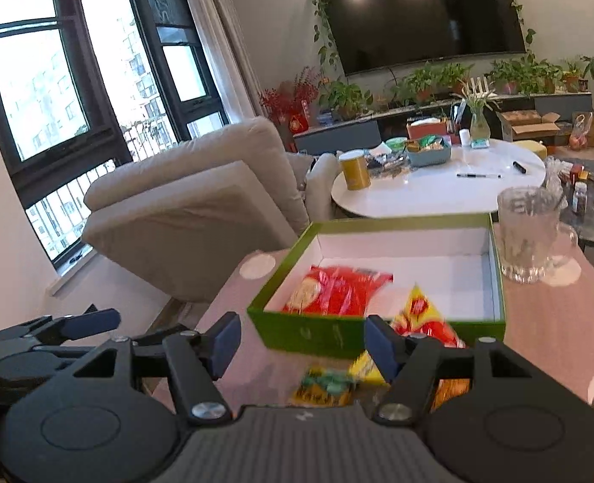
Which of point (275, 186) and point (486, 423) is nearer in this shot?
point (486, 423)

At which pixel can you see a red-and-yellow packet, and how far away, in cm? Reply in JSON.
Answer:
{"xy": [420, 316], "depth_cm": 23.8}

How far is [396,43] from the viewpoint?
2040 mm

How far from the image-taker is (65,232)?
1.082 meters

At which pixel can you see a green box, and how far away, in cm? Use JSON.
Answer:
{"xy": [324, 335], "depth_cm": 32.5}

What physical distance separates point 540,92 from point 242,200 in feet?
8.520

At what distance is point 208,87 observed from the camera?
2.237 metres

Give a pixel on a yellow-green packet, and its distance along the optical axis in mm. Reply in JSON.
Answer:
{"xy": [327, 389], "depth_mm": 296}

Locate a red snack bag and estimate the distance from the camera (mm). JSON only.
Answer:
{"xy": [337, 291], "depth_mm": 368}

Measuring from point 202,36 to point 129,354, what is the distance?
101.15 inches

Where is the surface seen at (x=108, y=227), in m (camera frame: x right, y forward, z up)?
(-0.483, 0.710, 0.037)

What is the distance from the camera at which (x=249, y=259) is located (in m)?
0.625

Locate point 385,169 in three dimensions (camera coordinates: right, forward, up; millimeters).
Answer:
(319, 1091, 259)

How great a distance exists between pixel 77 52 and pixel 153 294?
1.283 metres

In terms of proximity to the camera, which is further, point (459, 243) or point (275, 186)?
point (275, 186)

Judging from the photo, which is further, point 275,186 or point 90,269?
point 90,269

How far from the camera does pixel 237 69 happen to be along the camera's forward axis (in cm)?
220.0

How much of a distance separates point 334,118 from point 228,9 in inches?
52.09

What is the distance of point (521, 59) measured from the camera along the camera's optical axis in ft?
5.866

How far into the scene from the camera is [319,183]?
1007 mm

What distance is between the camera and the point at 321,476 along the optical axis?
0.040 meters
